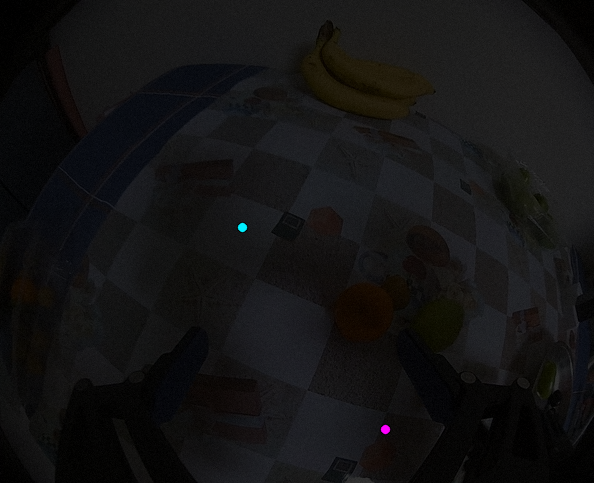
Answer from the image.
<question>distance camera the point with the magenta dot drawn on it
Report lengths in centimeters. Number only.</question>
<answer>13.3</answer>
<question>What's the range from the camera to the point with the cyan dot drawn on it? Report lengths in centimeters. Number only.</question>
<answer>18.4</answer>
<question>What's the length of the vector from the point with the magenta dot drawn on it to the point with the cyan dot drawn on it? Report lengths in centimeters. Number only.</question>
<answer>20.1</answer>
